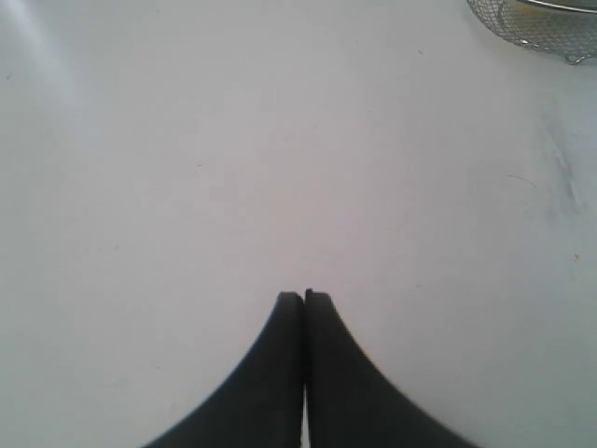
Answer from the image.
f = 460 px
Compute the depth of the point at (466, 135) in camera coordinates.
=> About 31.4 centimetres from the camera.
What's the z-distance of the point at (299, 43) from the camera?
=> Around 41.2 centimetres.
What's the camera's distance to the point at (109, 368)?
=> It's 22.7 centimetres away.
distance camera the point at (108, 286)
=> Roughly 25.9 centimetres.
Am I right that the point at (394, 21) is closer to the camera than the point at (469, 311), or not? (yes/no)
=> no
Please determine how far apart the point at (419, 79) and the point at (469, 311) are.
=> Roughly 19.9 centimetres in a straight line.
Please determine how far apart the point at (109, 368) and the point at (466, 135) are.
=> Around 25.8 centimetres.
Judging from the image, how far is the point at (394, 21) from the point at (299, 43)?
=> ~8.9 centimetres
